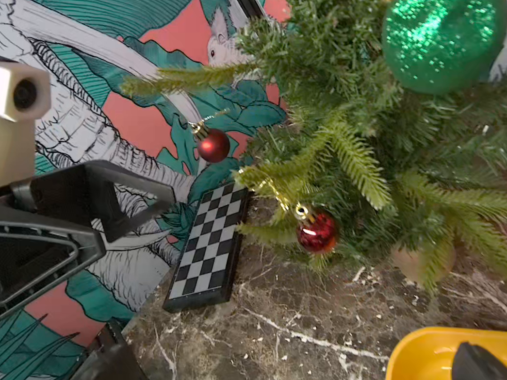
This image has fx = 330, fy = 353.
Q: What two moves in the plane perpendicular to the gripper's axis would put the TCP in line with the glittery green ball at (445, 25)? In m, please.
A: Right: 0.066 m, up: 0.079 m
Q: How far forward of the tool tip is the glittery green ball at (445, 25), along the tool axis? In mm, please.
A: 91 mm
